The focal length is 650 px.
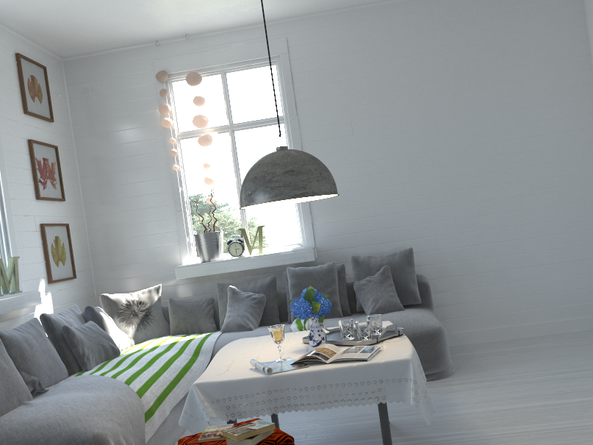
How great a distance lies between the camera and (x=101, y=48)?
281 inches

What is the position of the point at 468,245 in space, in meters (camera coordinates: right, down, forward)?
(1.80, 0.24, 6.86)

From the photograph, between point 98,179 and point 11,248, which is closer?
point 11,248

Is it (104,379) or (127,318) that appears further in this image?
(127,318)

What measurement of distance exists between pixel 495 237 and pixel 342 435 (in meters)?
3.29

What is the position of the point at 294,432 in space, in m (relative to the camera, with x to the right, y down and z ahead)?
(-0.02, 1.49, 4.59)

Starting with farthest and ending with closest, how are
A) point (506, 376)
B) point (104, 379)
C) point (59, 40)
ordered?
1. point (59, 40)
2. point (506, 376)
3. point (104, 379)

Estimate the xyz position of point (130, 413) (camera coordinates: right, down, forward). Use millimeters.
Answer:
(-1049, 1206, 4064)

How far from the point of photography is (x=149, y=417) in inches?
168

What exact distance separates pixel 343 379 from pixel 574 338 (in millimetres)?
4073

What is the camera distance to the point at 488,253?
6.84 metres

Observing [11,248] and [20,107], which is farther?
[20,107]

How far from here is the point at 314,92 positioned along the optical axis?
7.01m

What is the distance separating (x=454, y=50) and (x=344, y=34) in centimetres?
116

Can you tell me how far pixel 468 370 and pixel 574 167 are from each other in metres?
2.53

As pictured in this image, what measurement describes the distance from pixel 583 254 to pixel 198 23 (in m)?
4.63

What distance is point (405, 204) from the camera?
6921 mm

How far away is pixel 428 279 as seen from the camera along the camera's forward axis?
6895mm

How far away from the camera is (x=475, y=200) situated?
22.5 feet

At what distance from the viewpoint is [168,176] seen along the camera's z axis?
23.5ft

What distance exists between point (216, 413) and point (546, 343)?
4211 millimetres

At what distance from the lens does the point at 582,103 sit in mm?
6754

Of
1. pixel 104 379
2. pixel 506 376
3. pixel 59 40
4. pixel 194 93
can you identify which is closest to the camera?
pixel 104 379
